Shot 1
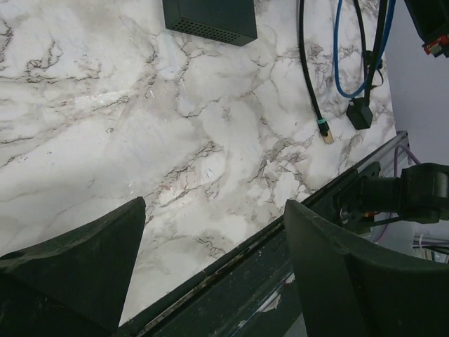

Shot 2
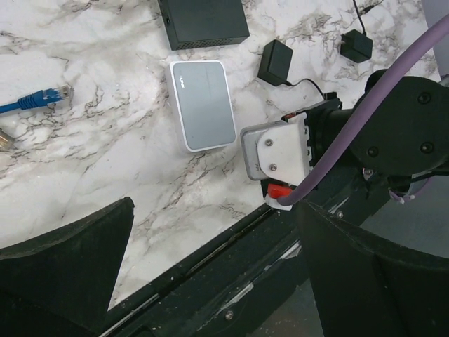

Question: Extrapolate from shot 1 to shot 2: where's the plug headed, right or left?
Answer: Left.

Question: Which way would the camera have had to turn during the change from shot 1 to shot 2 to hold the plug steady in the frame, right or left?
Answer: Left.

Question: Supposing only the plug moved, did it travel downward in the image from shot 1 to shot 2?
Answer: No.

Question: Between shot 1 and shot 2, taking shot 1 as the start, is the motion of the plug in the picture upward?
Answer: Yes.

